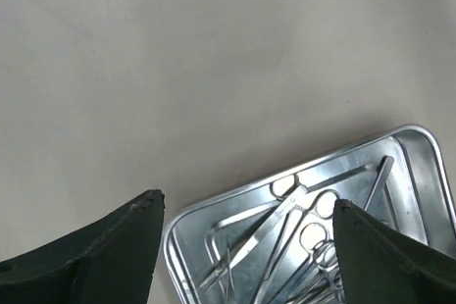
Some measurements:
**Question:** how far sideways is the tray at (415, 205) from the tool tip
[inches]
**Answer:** right by 6.2 in

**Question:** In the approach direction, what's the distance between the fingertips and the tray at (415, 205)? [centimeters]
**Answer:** 12.0 cm

